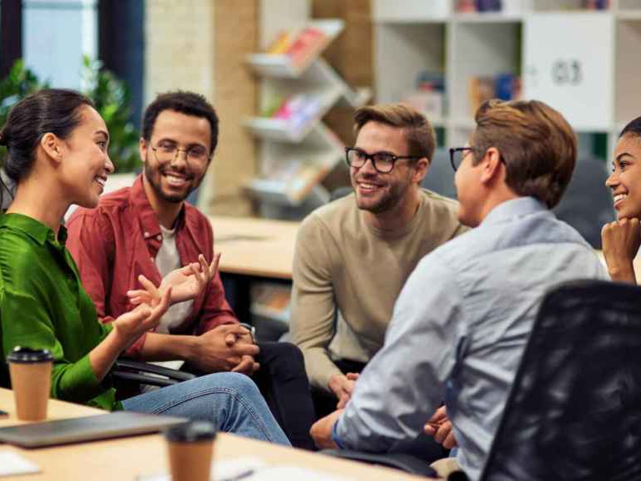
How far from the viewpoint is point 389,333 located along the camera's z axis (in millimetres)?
1998

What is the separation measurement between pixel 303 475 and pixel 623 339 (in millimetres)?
482

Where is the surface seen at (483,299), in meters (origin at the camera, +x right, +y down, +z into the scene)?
(0.25, 0.09, 1.94)

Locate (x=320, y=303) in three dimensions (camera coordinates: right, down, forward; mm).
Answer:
(-1, 159, 3271)

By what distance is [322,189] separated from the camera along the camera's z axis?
689 cm

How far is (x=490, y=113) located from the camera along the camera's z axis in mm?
2087

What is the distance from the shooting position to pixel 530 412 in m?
1.78

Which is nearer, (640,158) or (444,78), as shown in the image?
(640,158)

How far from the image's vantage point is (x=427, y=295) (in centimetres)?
194

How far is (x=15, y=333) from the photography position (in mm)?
2398

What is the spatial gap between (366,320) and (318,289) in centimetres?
15

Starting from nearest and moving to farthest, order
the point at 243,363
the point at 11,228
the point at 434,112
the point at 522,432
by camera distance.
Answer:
the point at 522,432, the point at 11,228, the point at 243,363, the point at 434,112

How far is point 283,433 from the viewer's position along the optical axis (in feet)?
8.75

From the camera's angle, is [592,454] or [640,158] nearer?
[592,454]

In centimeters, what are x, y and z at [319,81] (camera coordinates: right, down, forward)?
(-1, -83, 674)

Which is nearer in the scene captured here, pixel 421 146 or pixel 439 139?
pixel 421 146

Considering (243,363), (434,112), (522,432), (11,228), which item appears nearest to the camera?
(522,432)

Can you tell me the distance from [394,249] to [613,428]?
4.88 feet

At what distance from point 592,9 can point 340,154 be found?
1.48 metres

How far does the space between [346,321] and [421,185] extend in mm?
1303

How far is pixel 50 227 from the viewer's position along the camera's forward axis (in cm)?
260

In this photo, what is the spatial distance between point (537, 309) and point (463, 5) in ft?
16.2

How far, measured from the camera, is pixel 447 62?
660 cm
